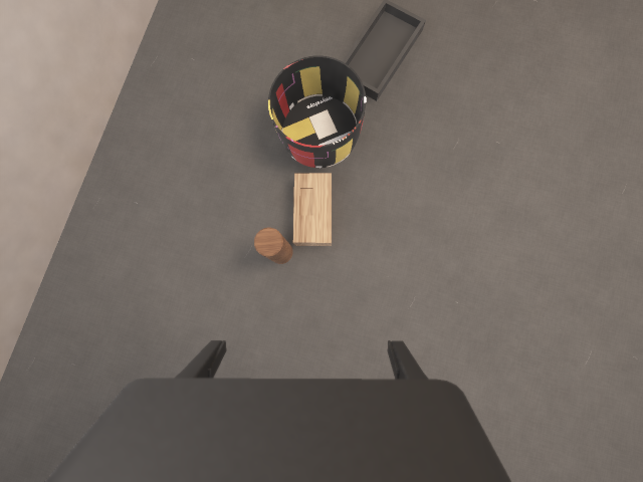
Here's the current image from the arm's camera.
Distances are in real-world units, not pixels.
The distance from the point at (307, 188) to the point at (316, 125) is 0.090 metres.
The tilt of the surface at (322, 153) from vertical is 1 degree.
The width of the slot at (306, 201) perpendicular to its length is 0.015 metres.
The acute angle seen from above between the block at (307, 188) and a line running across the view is 90 degrees.
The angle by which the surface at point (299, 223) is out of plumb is 90 degrees.
